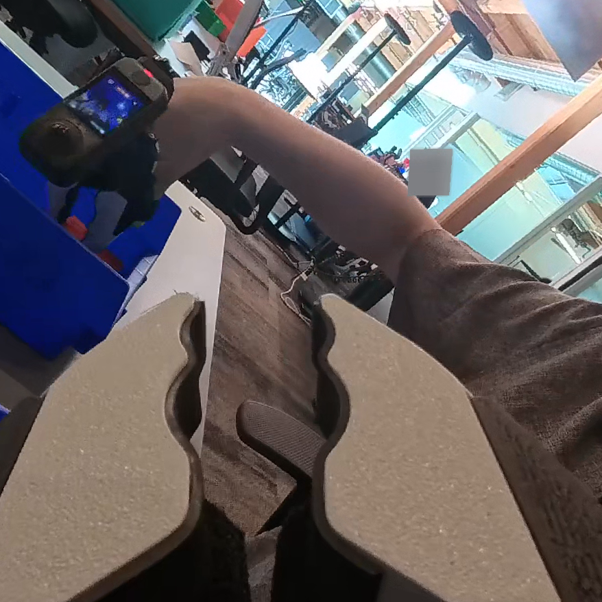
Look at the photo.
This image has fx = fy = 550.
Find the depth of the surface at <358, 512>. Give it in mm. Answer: about 72 mm
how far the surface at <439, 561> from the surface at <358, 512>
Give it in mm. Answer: about 11 mm
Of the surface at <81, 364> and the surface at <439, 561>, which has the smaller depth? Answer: the surface at <439, 561>
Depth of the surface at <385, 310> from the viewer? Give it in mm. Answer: about 3805 mm
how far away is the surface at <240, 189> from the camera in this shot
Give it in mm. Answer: about 2215 mm
